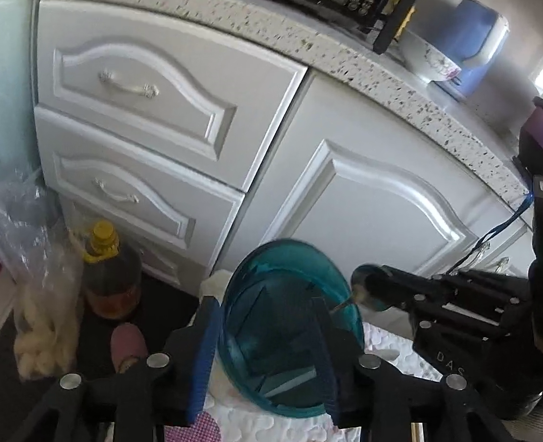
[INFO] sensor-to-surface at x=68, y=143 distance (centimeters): 45.0
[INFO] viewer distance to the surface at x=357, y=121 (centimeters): 36.0
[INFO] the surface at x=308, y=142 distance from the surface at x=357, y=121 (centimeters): 7.5
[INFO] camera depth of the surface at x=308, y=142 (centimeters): 40.1
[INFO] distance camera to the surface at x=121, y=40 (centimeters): 31.6
